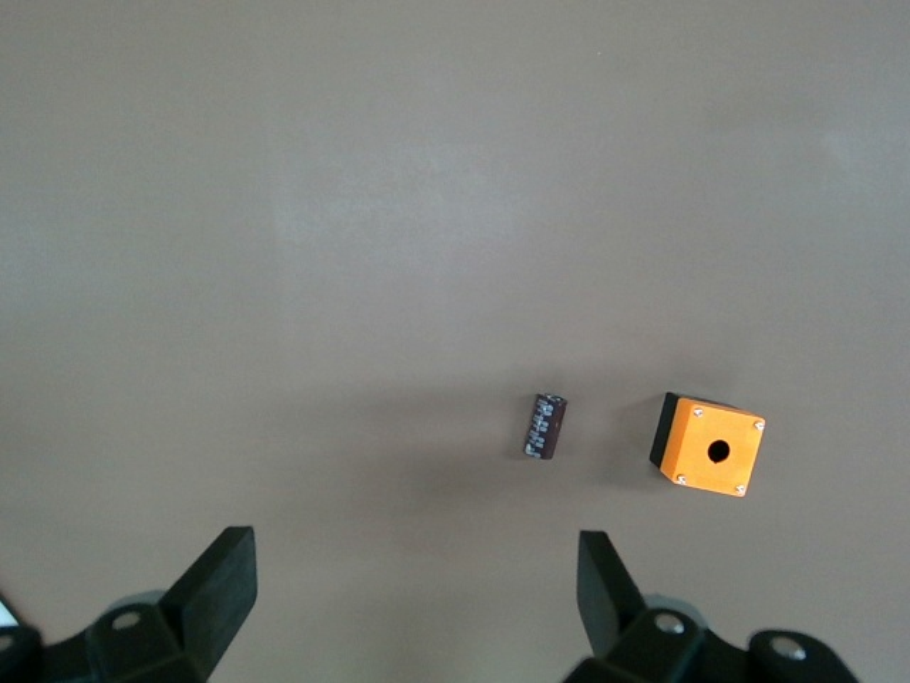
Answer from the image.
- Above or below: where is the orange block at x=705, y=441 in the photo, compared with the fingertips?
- above
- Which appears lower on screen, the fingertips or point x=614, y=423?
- the fingertips
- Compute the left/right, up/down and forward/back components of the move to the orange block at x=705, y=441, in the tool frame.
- right: 24.2 cm, down: 7.0 cm, forward: 33.3 cm
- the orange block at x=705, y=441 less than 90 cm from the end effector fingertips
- yes
